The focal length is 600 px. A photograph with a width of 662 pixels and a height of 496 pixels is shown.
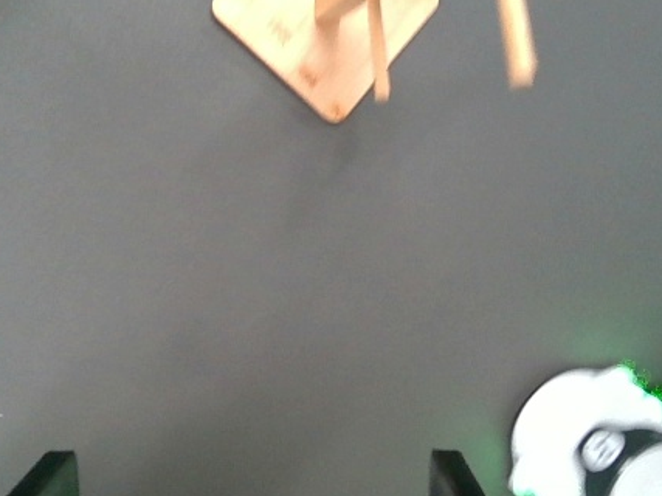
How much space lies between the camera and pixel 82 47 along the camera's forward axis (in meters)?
0.516

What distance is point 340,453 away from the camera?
0.663 metres

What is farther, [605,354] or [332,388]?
[605,354]

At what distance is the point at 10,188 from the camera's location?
0.521 meters

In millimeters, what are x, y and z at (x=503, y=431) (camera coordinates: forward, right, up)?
(715, 200, -216)

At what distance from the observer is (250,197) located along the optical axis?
1.909ft

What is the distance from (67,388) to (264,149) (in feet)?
0.996

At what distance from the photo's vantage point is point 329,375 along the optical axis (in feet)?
2.104

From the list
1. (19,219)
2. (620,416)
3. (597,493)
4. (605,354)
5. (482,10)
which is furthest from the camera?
(605,354)

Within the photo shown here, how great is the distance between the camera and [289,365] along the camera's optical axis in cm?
62.6

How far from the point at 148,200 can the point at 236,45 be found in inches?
6.52

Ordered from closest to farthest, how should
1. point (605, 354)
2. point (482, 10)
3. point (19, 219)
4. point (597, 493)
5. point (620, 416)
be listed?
1. point (19, 219)
2. point (597, 493)
3. point (482, 10)
4. point (620, 416)
5. point (605, 354)

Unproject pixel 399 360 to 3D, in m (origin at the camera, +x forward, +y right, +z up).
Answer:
(0.660, 0.073, -0.123)

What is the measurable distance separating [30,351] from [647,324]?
0.690 metres

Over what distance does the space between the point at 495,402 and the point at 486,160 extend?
27.8cm

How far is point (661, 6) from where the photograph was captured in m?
0.664

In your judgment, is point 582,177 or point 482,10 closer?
point 482,10

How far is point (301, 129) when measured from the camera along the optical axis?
0.583m

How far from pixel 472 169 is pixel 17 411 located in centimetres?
51.9

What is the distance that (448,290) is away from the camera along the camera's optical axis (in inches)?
25.99

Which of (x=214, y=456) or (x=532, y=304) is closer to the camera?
(x=214, y=456)

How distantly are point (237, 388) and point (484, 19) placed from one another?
449mm

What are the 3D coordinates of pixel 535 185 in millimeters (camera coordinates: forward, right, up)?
(664, 218, 67)
